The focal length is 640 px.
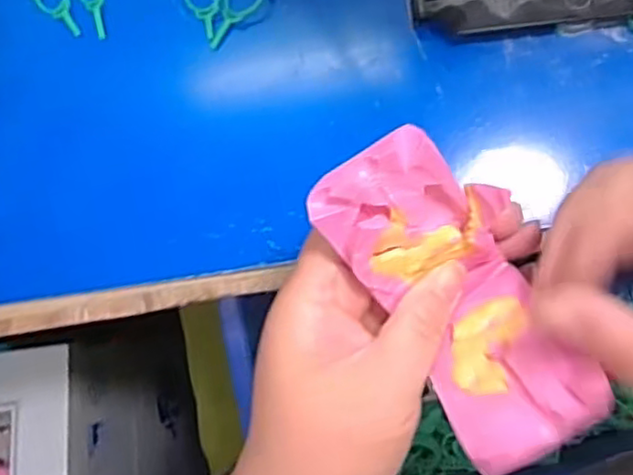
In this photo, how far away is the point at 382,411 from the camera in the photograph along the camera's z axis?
216mm

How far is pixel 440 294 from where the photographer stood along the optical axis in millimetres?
227

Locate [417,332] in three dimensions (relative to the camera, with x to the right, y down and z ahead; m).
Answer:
(0.035, 0.030, 0.219)

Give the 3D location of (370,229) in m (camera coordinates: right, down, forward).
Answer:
(0.019, -0.004, 0.208)

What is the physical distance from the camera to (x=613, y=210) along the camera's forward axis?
178 mm

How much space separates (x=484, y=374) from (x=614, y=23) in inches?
7.62

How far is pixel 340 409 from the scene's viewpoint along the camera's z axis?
21.8 cm

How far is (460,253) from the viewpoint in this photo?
0.747ft

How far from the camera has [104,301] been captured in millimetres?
322

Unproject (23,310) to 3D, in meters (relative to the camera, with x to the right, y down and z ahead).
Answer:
(-0.130, 0.030, 0.323)

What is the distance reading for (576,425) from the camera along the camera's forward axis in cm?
18.2

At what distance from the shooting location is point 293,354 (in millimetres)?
222

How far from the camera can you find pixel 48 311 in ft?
1.062
